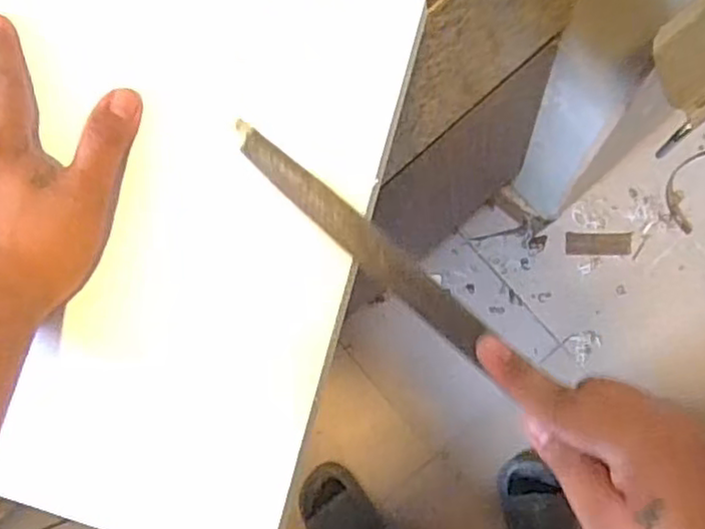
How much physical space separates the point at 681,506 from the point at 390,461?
1.012 m

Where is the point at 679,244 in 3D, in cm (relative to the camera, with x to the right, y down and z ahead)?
(59.6, -3.6, 120.4)

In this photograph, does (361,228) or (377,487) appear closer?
(361,228)

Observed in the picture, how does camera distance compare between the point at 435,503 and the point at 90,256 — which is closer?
the point at 90,256

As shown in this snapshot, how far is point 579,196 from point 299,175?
38.92 inches

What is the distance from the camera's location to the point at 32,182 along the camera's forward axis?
1.083 feet

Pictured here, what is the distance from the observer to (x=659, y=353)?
3.920ft

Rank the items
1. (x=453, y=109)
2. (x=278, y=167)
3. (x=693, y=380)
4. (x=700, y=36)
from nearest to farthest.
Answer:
(x=278, y=167) → (x=700, y=36) → (x=453, y=109) → (x=693, y=380)

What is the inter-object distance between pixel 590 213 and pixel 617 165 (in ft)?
0.337

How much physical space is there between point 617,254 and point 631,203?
9.9 centimetres

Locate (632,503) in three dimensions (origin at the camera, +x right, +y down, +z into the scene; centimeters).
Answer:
(12.0, 10.3, 28.5)

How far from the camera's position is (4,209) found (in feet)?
1.080

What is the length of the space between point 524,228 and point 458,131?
216 mm

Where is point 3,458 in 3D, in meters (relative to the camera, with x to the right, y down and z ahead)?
(-0.164, 0.091, 0.325)

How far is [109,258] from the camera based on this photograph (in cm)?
37.2

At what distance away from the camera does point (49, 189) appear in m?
0.332

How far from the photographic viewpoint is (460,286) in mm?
1239

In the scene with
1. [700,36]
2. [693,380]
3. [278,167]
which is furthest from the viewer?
[693,380]

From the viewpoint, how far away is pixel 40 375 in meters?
0.348

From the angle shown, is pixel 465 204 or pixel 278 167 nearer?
pixel 278 167

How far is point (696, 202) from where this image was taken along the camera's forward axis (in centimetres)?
119.9

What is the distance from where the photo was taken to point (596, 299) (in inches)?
47.25

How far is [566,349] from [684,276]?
0.835 ft
